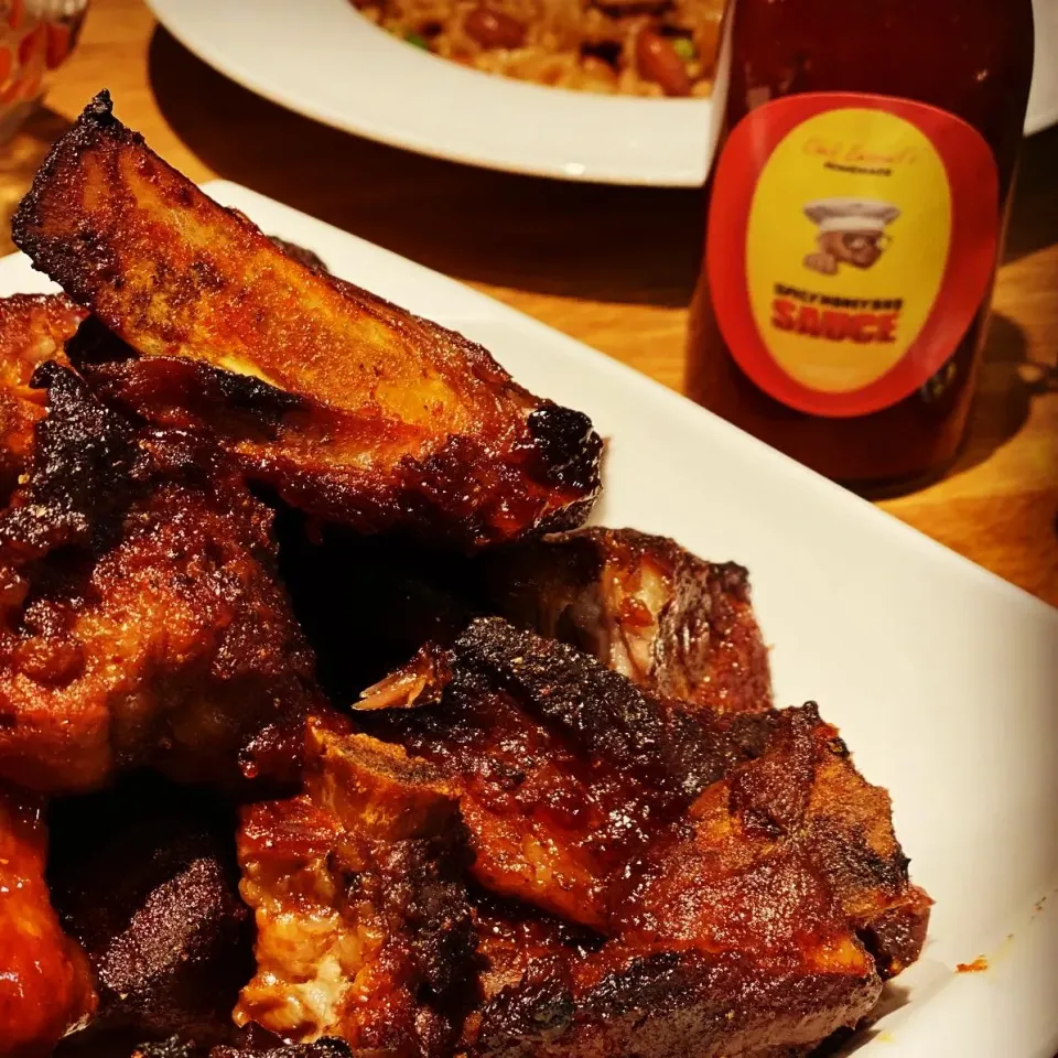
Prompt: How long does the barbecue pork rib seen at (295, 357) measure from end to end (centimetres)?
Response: around 10.6cm

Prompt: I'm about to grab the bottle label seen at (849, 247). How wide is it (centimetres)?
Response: I'd estimate 6.3cm.

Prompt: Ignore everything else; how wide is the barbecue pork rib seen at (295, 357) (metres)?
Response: It measures about 0.034m.

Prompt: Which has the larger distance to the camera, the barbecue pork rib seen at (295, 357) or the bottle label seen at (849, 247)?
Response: That would be the bottle label.

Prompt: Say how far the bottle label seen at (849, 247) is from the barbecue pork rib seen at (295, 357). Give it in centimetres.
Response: The distance is about 14.8cm.

